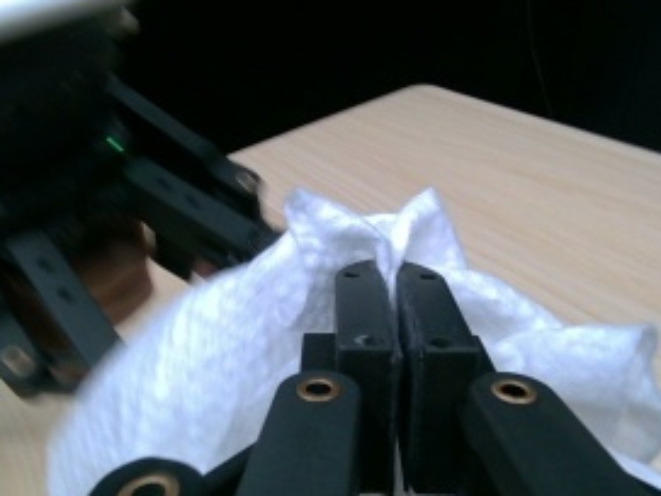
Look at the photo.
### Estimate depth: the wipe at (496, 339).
roughly 10.6 centimeters

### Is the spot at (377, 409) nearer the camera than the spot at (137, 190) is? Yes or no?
yes

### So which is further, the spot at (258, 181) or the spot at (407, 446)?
the spot at (258, 181)

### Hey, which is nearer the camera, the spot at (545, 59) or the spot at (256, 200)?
the spot at (256, 200)

